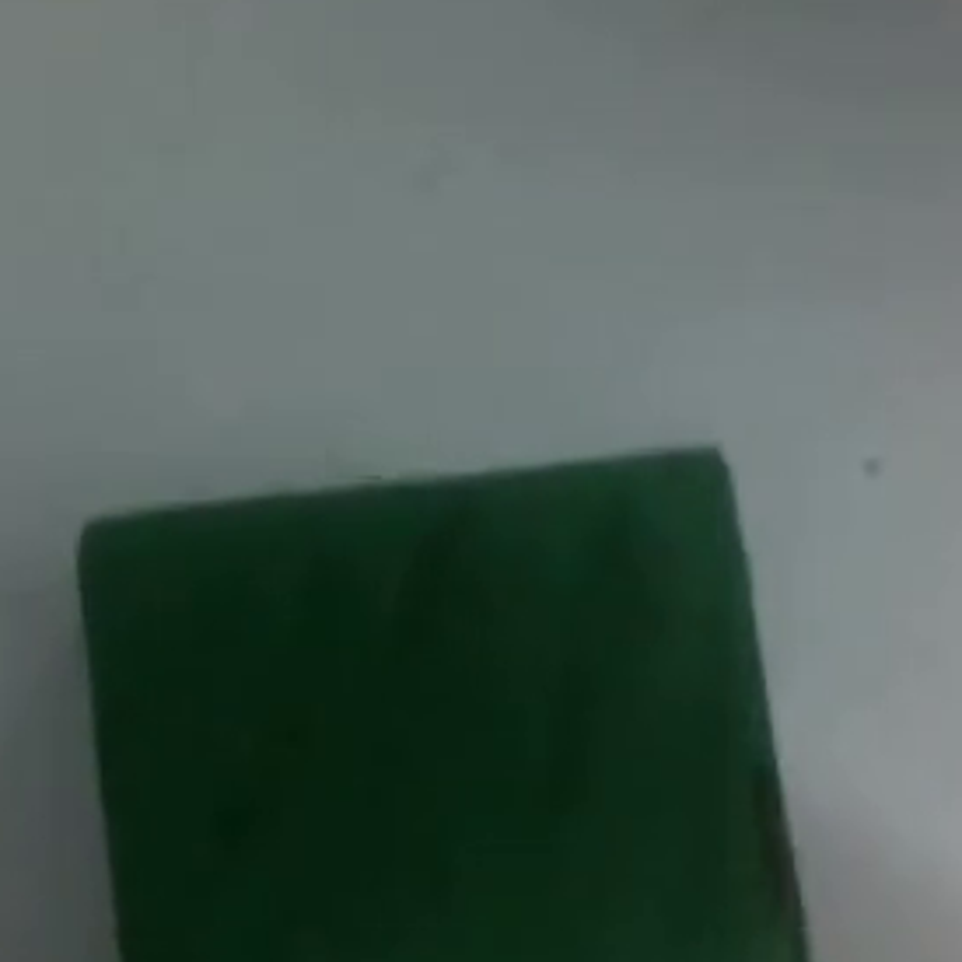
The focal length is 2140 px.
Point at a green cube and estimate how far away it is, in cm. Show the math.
Pixel: (449, 816)
Endpoints: (114, 864), (778, 787)
Size in the image = sqrt((778 - 114)^2 + (864 - 787)^2) = 668 px
True size ≈ 4.7 cm
Depth = focal length * true size / size in the image = 2140 * 4.7 / 668 = 15.1 cm
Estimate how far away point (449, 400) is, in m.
0.207
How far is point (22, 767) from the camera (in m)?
0.205
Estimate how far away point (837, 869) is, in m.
0.199
